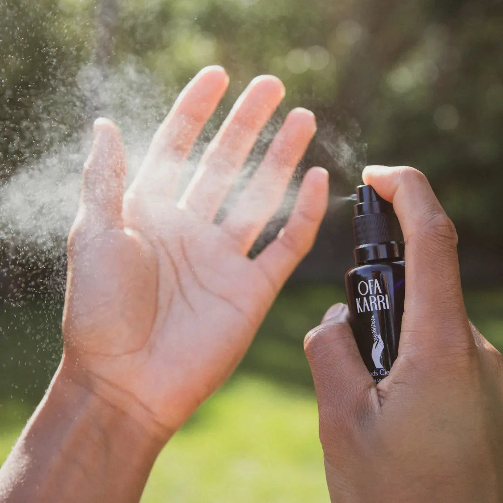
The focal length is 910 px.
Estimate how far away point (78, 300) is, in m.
0.51
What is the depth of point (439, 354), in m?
0.42
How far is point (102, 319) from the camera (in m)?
0.50
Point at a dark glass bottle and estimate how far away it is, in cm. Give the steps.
Position in the image: (377, 282)
Edges: (369, 185), (378, 381)
Apparent span = √((378 - 369)² + (381 - 185)²) = 196 px
Real span ≈ 9.8 cm
Depth = focal length × real span / apparent span = 910 × 9.8 / 196 = 45.5 cm
